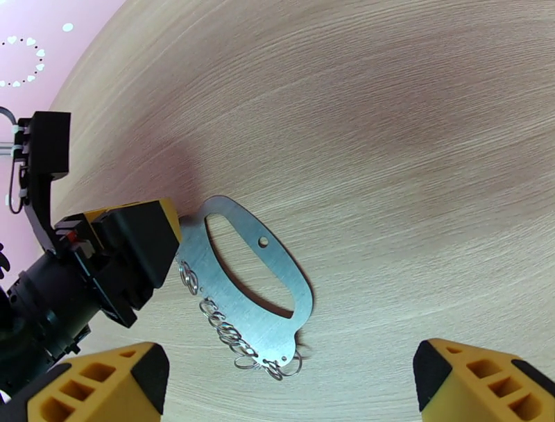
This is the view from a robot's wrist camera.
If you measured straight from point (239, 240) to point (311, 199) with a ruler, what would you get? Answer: Around 2.6 inches, point to point.
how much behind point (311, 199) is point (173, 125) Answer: Point (173, 125) is 2.2 inches farther back.
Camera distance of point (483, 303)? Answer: That's 5.7 inches.
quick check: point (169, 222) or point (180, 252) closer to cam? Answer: That's point (169, 222).
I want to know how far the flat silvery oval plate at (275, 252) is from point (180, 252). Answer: Looks like 3.8 inches.
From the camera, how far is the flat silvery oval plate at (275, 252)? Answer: About 8.1 inches.
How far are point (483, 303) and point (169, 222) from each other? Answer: Looks like 8.5 inches.
